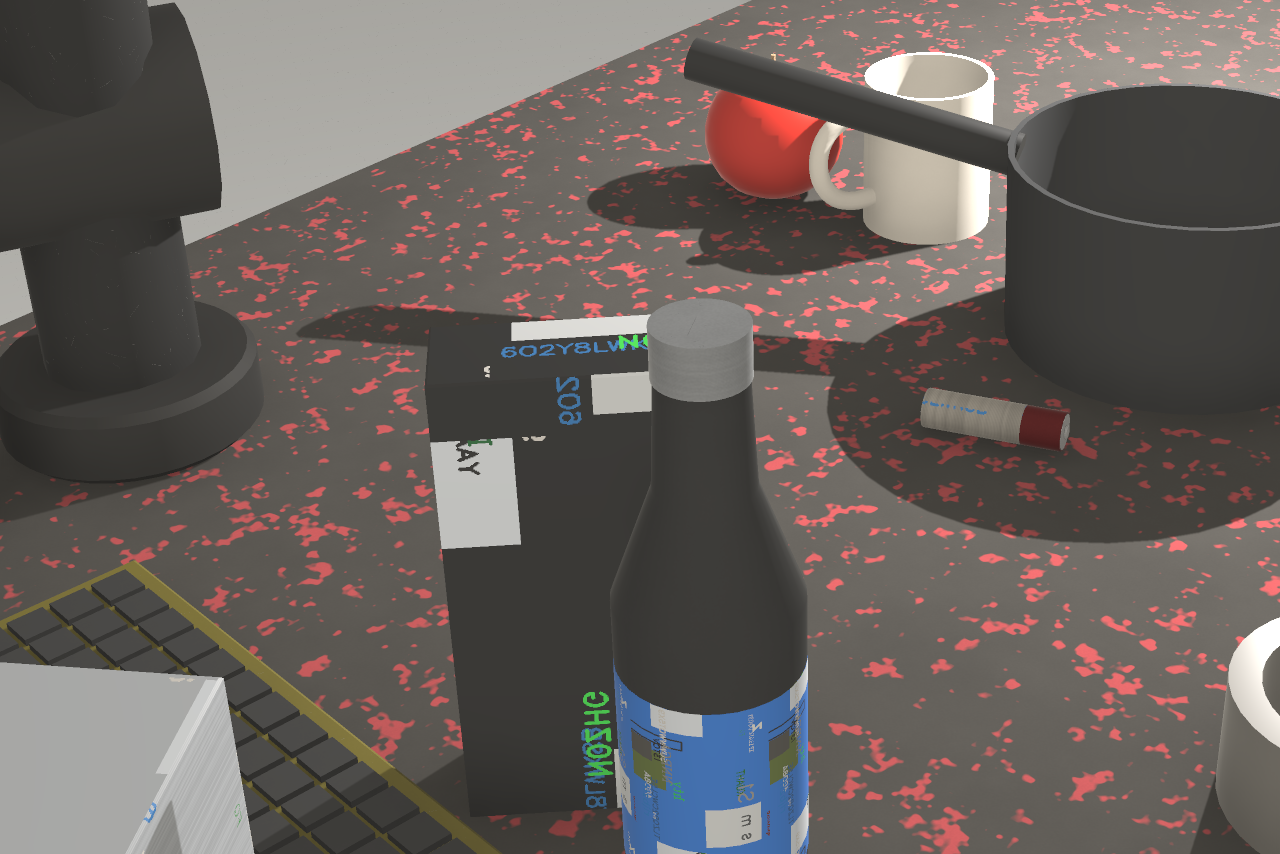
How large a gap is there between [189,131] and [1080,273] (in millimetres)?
402

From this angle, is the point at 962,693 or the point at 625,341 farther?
the point at 962,693

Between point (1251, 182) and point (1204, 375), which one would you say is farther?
point (1251, 182)

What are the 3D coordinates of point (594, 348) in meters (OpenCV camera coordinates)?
(-0.015, -0.026, 0.712)

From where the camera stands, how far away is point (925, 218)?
1161mm

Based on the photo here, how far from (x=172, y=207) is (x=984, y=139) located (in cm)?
38.6

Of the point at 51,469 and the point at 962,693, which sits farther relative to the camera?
the point at 51,469

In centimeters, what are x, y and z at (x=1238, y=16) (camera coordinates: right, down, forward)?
(39.4, -27.0, 143.8)

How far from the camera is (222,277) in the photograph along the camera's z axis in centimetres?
117.1

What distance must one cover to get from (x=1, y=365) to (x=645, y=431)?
0.437 m

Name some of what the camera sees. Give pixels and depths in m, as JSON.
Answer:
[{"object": "pot", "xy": [1090, 267], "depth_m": 0.990}, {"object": "battery", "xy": [995, 419], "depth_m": 0.984}]

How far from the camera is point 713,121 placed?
3.940 ft

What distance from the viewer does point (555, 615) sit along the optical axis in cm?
74.3

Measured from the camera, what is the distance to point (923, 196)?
45.47 inches

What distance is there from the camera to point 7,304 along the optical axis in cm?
319.6

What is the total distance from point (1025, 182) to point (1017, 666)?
0.262 m

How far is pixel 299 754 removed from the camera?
0.796m

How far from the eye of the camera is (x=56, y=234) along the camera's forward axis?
95.2 centimetres
